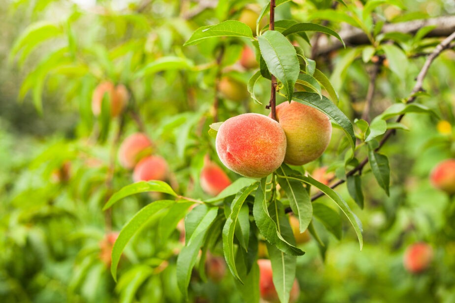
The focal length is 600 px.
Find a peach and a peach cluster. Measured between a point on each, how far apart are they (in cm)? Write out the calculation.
Peach: pixel (251, 144), depth ≈ 57.8 cm
Peach cluster: pixel (273, 139), depth ≈ 57.6 cm
Gap in the image plane ≈ 2.1 cm
Depth gap = 57.8 - 57.6 = 0.2 cm
Total distance = sqrt(gap in the image plane^2 + depth gap^2) = sqrt(2.1^2 + 0.2^2) = 2.1 cm
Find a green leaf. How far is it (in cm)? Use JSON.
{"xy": [231, 227], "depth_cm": 57.0}
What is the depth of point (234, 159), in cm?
58.9
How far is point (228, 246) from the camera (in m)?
0.567
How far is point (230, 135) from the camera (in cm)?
58.9
